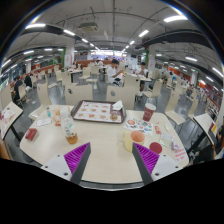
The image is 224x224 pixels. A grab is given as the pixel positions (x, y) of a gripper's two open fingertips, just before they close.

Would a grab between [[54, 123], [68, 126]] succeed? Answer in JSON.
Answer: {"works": false, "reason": "misses"}

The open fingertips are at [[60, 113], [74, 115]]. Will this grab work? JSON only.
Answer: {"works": true}

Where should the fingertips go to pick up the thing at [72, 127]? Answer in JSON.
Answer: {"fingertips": [[58, 118], [71, 114]]}

